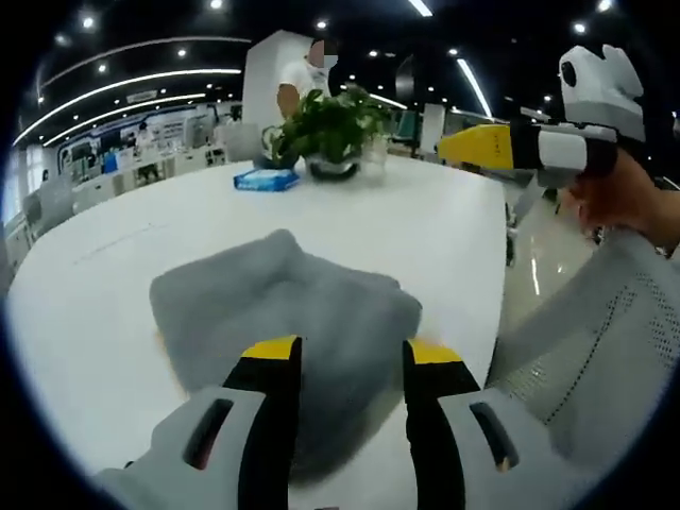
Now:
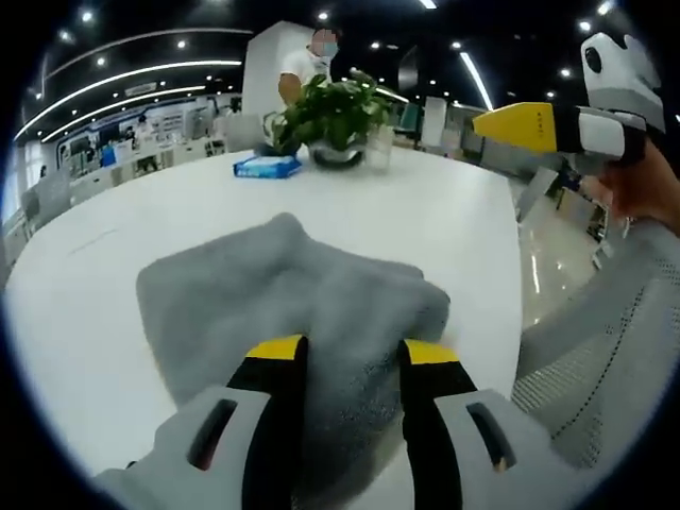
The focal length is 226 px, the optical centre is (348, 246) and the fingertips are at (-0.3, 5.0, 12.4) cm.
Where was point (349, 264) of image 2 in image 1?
[338, 276]
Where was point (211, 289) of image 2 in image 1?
[217, 297]
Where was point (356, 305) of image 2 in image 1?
[344, 313]
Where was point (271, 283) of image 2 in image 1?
[269, 293]
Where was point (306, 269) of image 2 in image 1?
[300, 281]
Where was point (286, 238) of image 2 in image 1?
[282, 253]
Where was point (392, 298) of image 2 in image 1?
[374, 306]
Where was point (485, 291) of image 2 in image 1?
[465, 297]
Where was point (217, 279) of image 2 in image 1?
[222, 289]
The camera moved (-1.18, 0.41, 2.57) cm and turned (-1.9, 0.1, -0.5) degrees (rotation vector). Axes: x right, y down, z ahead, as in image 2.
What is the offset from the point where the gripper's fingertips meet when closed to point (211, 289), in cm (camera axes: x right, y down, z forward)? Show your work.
In image 1: (217, 297)
Lens distortion: too large to triangulate
Depth by eye ≈ 13.3 cm
Right of the camera ≈ -9.5 cm
Down from the camera ≈ 3.0 cm
Offset = (right, down, depth) − fingertips = (-9.5, 3.0, 13.3) − (-0.3, 5.0, 12.4) = (-9.2, -2.0, 0.9) cm
Between the fingers? no
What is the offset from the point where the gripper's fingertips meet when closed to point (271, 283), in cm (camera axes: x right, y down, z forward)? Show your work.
In image 1: (269, 293)
Lens distortion: small
Corrected for the turn = (269, 293) rotated by (1.9, -0.1, 0.5) degrees = (269, 285)
Disparity in x = 269 − 271 = -2 px, too small to triangulate
Depth by eye ≈ 14.9 cm
Right of the camera ≈ -5.4 cm
Down from the camera ≈ 2.5 cm
Offset = (right, down, depth) − fingertips = (-5.4, 2.5, 14.9) − (-0.3, 5.0, 12.4) = (-5.1, -2.5, 2.5) cm
Between the fingers? no
